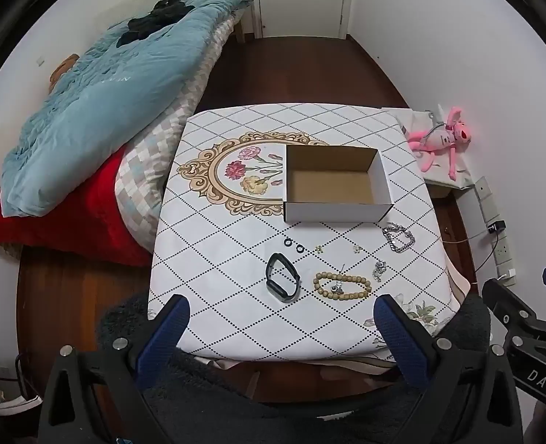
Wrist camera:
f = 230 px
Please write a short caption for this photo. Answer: Jewellery and an open box on a table
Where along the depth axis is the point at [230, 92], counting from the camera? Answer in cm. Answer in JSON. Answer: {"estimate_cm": 125.7}
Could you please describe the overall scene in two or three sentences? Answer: A table with a white, diamond-patterned covering holds an open box and several pieces of jewellery, including bracelets and earrings. A bed with blue and red bedding is on the left, and a pink toy sits on the right near some wall sockets. Parts of the gripper or robot are visible along the bottom and right edges.
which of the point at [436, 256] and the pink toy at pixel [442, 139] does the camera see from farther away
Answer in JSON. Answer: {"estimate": "pink toy at pixel [442, 139]"}
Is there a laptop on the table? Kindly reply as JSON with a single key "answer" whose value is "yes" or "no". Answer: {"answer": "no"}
